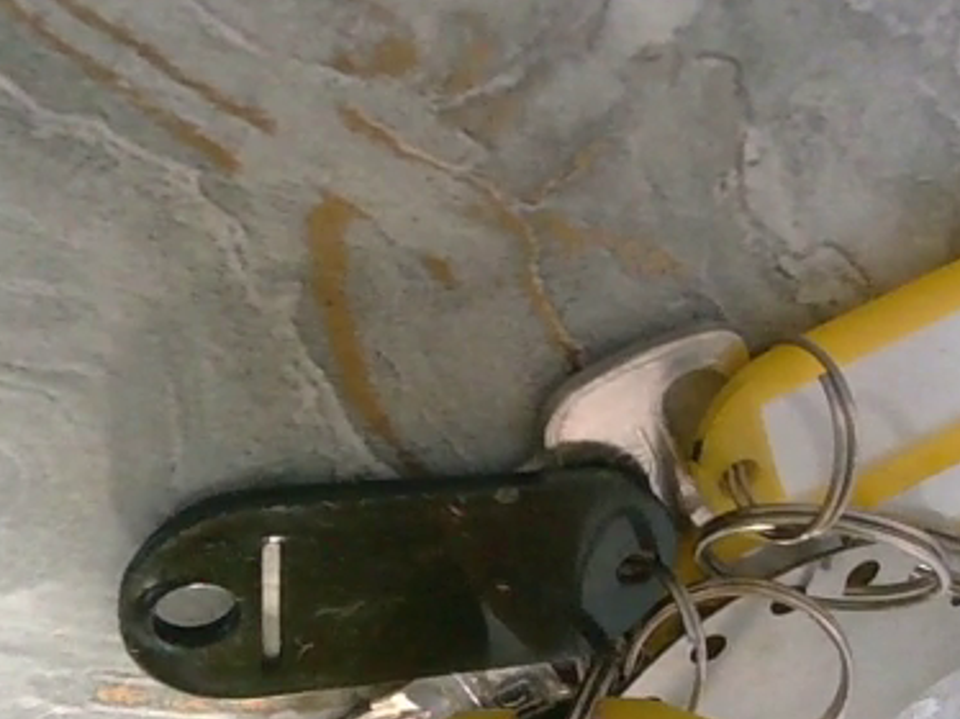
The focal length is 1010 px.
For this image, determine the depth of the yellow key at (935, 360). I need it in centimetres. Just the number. 9
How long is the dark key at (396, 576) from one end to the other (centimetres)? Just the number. 5
